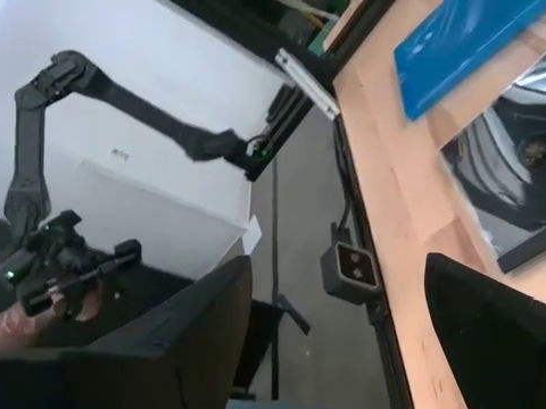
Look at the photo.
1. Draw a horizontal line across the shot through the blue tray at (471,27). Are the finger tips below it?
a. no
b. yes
b
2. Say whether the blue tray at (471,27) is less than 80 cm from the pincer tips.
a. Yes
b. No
a
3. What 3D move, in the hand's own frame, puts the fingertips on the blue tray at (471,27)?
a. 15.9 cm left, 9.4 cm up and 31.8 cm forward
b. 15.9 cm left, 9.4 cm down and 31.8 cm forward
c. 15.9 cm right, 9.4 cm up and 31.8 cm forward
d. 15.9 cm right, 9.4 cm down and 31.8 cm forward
c
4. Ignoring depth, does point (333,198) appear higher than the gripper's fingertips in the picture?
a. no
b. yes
b
